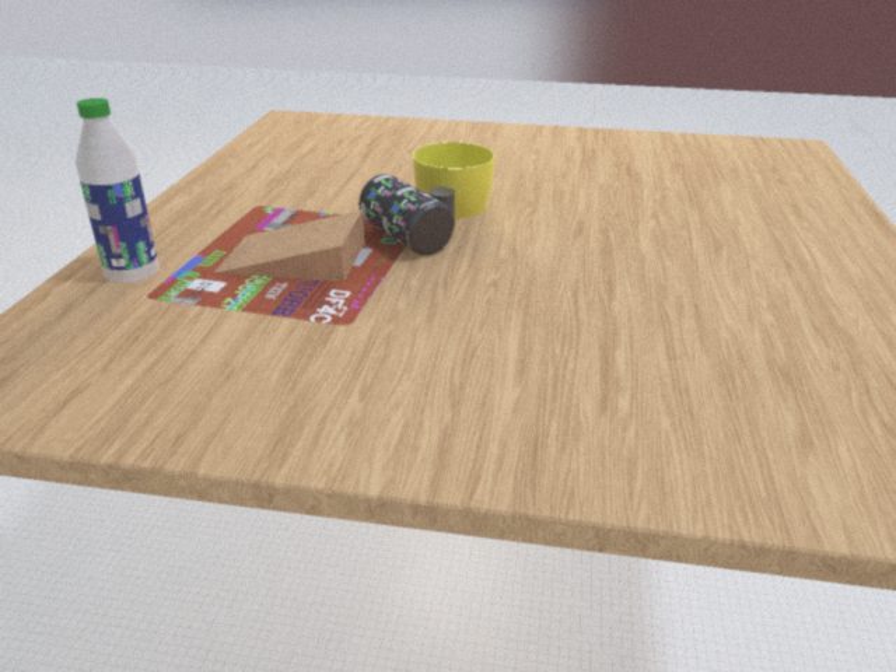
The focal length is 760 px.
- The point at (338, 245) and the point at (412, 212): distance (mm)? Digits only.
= 100
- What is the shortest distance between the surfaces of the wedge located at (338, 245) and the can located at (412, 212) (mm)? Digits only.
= 17
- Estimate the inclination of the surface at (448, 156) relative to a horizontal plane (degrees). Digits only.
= 87
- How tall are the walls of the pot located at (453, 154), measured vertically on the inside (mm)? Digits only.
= 64
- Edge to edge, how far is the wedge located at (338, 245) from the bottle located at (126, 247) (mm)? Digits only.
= 65
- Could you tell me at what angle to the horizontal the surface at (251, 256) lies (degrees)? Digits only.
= 16
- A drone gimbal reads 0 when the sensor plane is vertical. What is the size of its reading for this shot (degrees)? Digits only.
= 32
